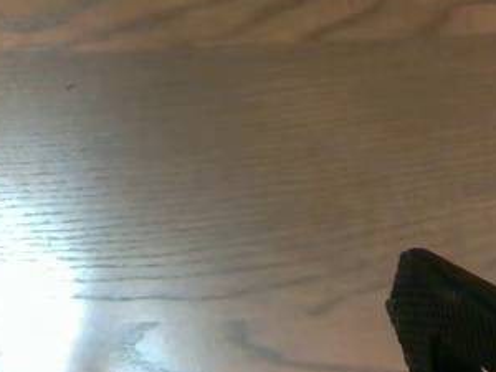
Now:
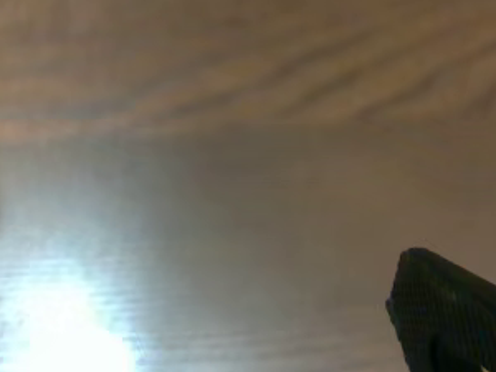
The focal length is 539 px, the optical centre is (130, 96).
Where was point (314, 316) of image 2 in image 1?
[251, 237]
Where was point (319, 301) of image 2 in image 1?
[257, 223]
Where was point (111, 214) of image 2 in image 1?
[50, 132]
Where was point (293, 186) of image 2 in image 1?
[237, 107]
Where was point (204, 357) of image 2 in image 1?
[140, 276]
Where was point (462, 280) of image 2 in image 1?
on the gripper
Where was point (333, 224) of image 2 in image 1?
[274, 146]
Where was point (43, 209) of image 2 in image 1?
out of view
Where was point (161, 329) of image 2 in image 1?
[98, 249]
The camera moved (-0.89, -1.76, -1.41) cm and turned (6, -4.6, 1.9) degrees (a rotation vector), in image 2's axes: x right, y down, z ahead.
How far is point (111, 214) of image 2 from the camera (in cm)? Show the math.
Same point in image 1: (50, 132)
Lens distortion: small
With the camera's turn undone = (50, 132) rotated by (-6, 4.6, -1.9) degrees = (95, 191)
Disparity in y = 191 - 214 = -23 px
Pixels from centre = 191 - 96 = 95 px
Depth = (focal length * move down - pixels from centre * move ahead) / disparity = (539 * (-1.76) - 95 * (-1.41)) / (-23) = (-948.64 - (-133.95)) / (-23) = -814.69 / (-23) = 35.4 cm
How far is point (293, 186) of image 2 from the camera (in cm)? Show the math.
Same point in image 1: (237, 107)
Lens distortion: small
With the camera's turn undone = (237, 107) rotated by (-6, 4.6, -1.9) degrees = (285, 160)
Disparity in y = 160 - 186 = -26 px
Pixels from centre = 160 - 96 = 64 px
Depth = (focal length * move down - pixels from centre * move ahead) / disparity = (539 * (-1.76) - 64 * (-1.41)) / (-26) = (-948.64 - (-90.24)) / (-26) = -858.4 / (-26) = 33.0 cm
